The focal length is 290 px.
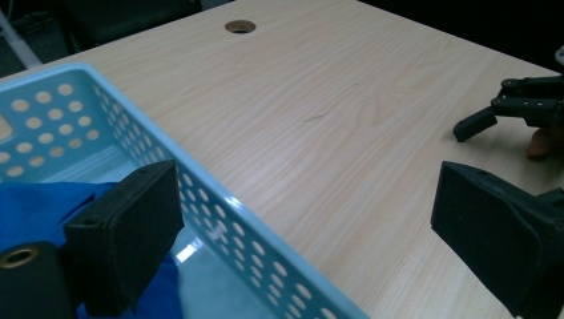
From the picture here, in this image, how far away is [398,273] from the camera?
0.214 meters

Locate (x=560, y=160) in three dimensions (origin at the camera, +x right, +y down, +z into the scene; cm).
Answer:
(29.2, 0.0, 30.1)

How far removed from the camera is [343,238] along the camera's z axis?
0.230m

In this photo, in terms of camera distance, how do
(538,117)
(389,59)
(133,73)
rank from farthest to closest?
(389,59) > (133,73) > (538,117)

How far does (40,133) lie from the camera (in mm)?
226

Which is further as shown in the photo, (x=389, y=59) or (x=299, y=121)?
(x=389, y=59)

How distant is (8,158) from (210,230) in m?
0.170

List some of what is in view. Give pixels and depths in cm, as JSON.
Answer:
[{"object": "basket", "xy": [266, 247], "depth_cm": 14.1}]

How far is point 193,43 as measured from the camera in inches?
16.51

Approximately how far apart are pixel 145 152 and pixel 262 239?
12.6 centimetres

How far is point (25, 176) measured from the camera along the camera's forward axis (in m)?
0.234

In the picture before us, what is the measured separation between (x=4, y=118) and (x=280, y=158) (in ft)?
0.698

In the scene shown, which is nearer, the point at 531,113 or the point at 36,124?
the point at 36,124

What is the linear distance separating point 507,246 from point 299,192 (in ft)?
0.636

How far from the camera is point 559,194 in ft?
0.723

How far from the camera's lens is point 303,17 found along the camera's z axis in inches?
19.59

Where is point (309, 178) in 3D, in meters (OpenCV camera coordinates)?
(0.025, 0.018, 0.267)

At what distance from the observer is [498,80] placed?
0.400m
